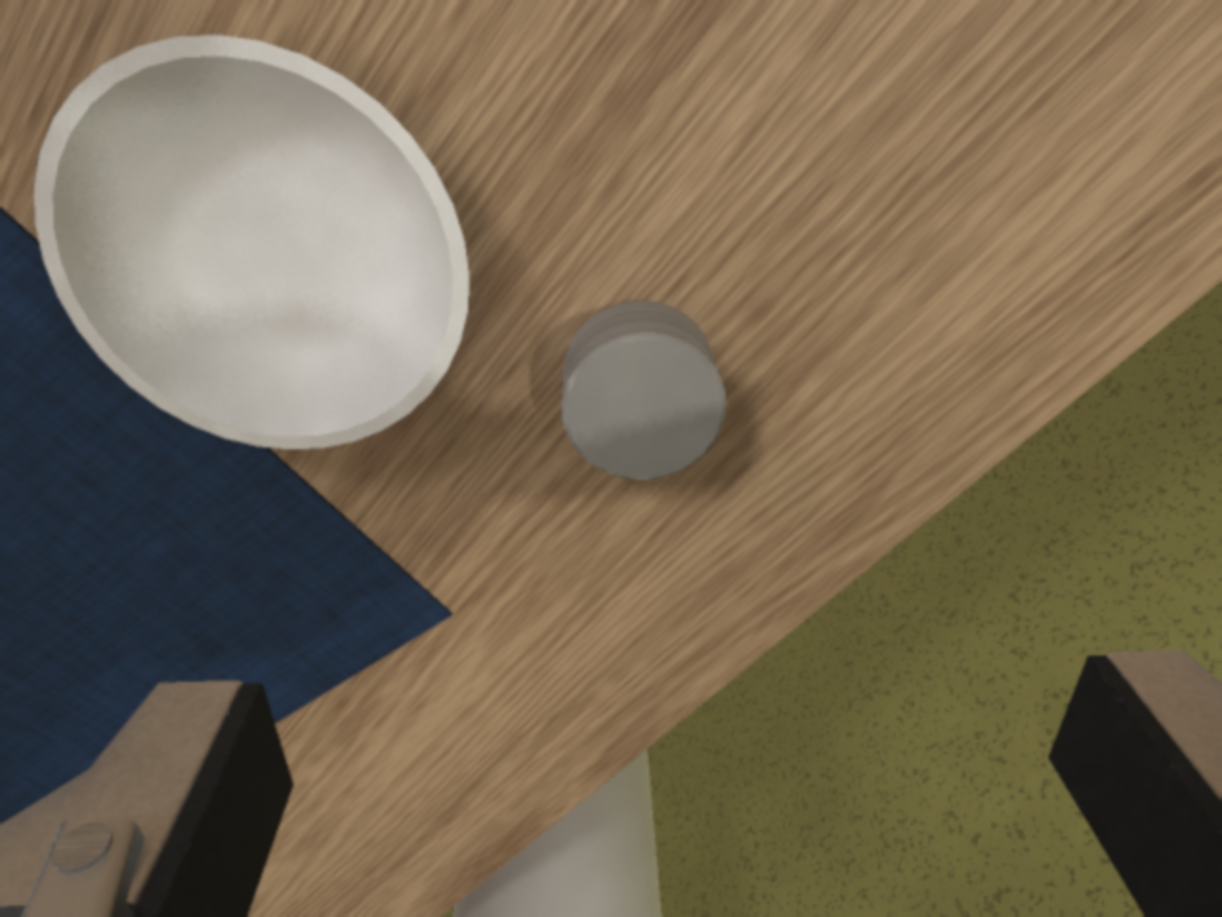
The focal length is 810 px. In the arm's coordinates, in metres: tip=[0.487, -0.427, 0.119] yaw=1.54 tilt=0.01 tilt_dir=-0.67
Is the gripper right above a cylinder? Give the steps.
Cylinder: pixel (642, 390)
Going straight down, the gripper lands at: (637, 406)
Gap right in the picture ~ 0.001 m
Gap up in the picture ~ 0.004 m
Picture right, in the arm's axes = (cos(yaw), sin(yaw)) = (cos(1.54), sin(1.54)) = (0.031, 1.000)
Picture up, in the arm's axes = (-sin(yaw), cos(yaw)) = (-1.000, 0.031)
Move = gap right * picture right + gap up * picture up = 0.001 * (0.031, 1.000) + 0.004 * (-1.000, 0.031) = (-0.004, 0.001) m
Goal = tip + move = (0.487, -0.427) + (-0.004, 0.001) = (0.483, -0.426) m
Distance to move = sqrt((-0.004)**2 + 0.001**2) = 0.004 m
Lined up (within 0.02 m)? 0.004 < 0.02, so yes
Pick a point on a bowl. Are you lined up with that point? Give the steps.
Bowl: pixel (251, 241)
Going straight down, the gripper lands at: (637, 406)
Gap right in the picture ~ -0.078 m
Gap up in the picture ~ 0.032 m
Picture right, in the arm's axes = (cos(yaw), sin(yaw)) = (cos(1.54), sin(1.54)) = (0.031, 1.000)
Picture up, in the arm's axes = (-sin(yaw), cos(yaw)) = (-1.000, 0.031)
Move = gap right * picture right + gap up * picture up = -0.078 * (0.031, 1.000) + 0.032 * (-1.000, 0.031) = (-0.034, -0.077) m
Goal = tip + move = (0.487, -0.427) + (-0.034, -0.077) = (0.453, -0.504) m
Distance to move = sqrt((-0.034)**2 + (-0.077)**2) = 0.084 m
Lined up (within 0.02 m)? 0.084 >= 0.02, so no
